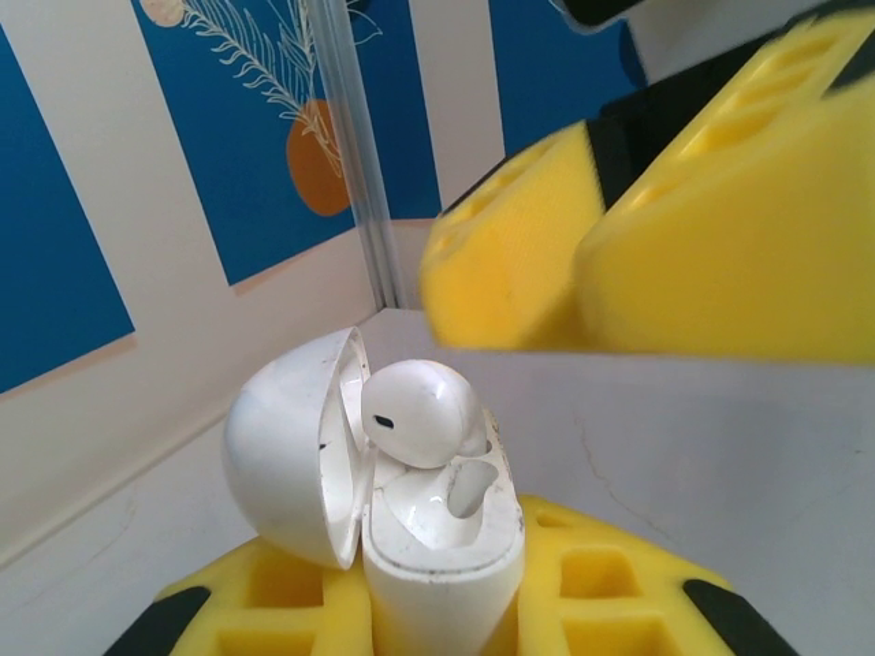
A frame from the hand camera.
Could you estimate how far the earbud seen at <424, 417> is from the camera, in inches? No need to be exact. Roughly 3 in
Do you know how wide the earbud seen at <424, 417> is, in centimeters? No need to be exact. Roughly 2 cm
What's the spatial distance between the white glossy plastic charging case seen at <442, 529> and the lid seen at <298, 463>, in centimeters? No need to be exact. Roughly 2 cm
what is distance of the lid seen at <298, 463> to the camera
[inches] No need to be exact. Roughly 2 in
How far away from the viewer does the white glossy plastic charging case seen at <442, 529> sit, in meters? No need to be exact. Roughly 0.07 m
